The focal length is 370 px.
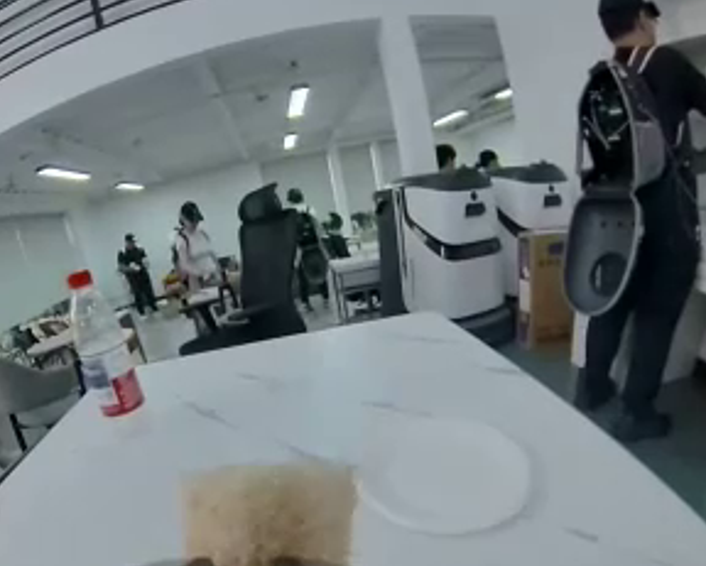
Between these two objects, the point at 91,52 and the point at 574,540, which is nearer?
the point at 574,540

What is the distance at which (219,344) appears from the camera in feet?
5.430

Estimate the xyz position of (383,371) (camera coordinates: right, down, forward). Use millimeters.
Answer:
(46, 122, 523)

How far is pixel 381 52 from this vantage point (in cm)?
290.9

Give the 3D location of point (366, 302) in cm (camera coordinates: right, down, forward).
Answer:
(13.3, 18.4, 363.9)

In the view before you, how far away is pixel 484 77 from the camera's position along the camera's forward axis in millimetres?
5100

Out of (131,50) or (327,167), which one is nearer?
(131,50)

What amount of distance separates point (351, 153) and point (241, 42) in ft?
10.635

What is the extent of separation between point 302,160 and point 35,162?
3.619 m

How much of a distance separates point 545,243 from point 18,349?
572.2cm

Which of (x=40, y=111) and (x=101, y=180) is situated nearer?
(x=40, y=111)

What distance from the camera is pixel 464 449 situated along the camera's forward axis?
1.081 feet

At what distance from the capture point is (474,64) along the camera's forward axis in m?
4.453

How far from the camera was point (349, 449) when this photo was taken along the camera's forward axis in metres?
0.348

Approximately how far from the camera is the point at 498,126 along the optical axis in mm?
6378

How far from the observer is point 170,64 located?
97.98 inches

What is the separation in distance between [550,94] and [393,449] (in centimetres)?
295.5

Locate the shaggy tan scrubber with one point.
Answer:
(268, 498)
